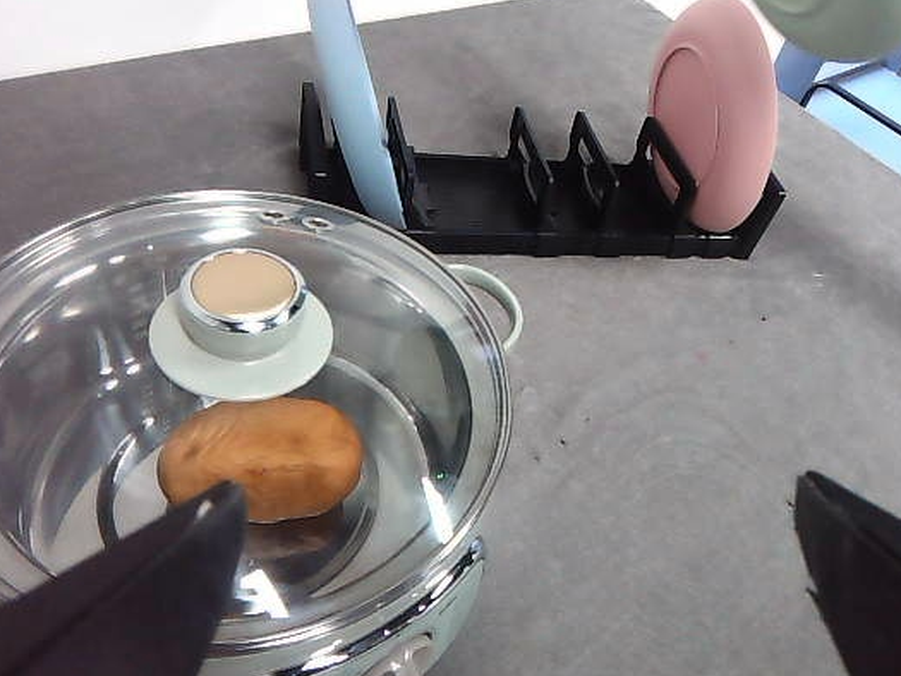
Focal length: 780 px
> Kindly provide the distance between the black plate rack at 515,203 and the pink plate at 713,83. Round it. Answer in a sentence.
The pink plate at 713,83 lies at a distance from the black plate rack at 515,203 of about 20 cm.
> What is the true length of the pink plate at 713,83, not its size in pixels? Round it. Answer in a sentence.
The actual length of the pink plate at 713,83 is close to 17 cm.
> Distance of the pink plate at 713,83 from the lens? Round it. Answer in a sentence.
The depth of the pink plate at 713,83 is 62 cm.
